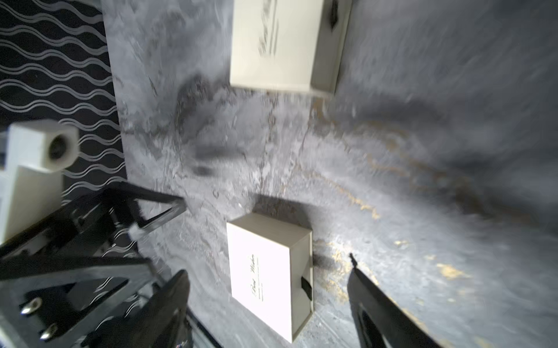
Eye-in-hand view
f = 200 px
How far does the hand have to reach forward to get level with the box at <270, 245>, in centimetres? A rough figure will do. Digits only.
6
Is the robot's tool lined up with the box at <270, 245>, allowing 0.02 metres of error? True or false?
false
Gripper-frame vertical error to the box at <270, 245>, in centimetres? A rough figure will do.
down by 4
